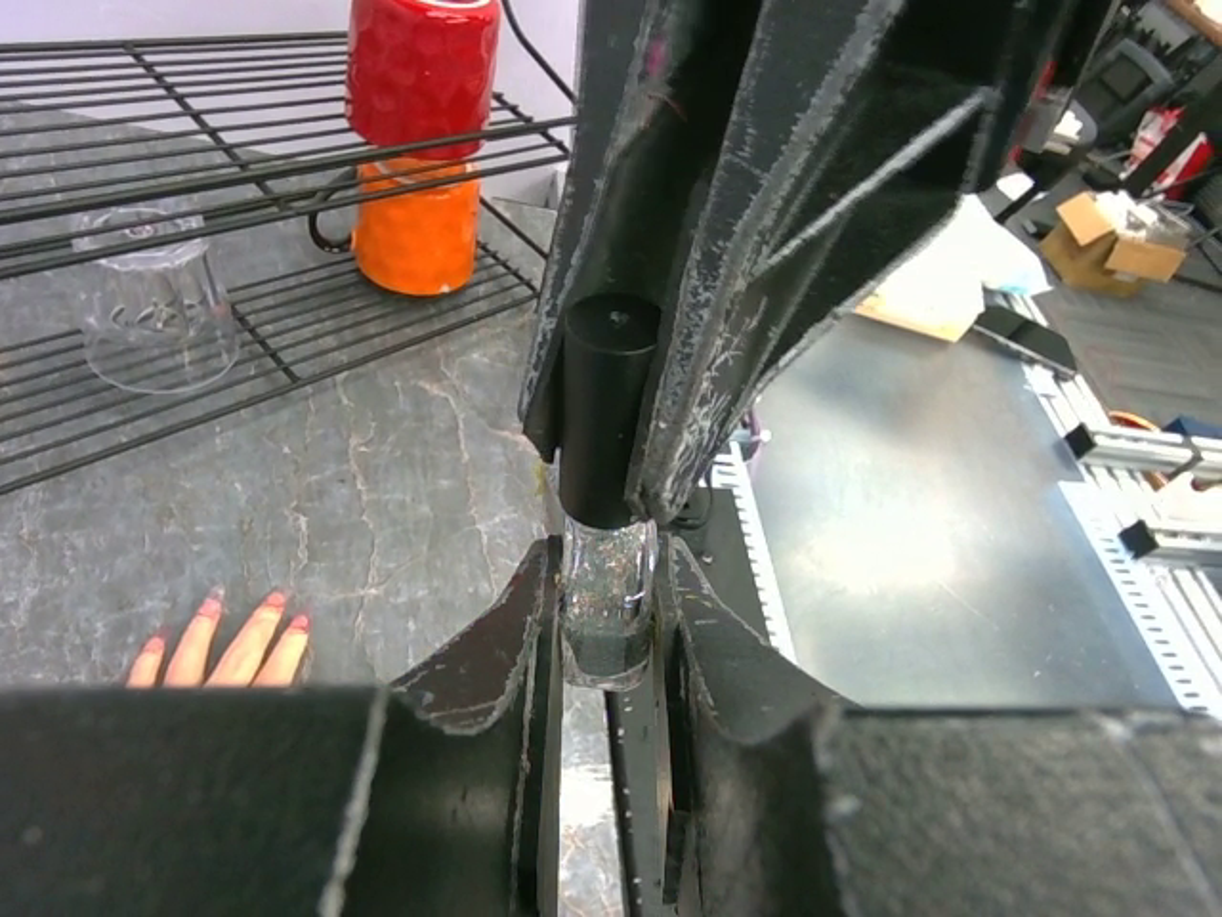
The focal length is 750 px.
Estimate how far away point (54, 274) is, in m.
0.49
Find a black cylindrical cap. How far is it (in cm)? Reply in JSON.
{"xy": [608, 329], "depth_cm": 10.1}
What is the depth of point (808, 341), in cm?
12.5
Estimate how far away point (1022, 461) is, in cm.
70.2
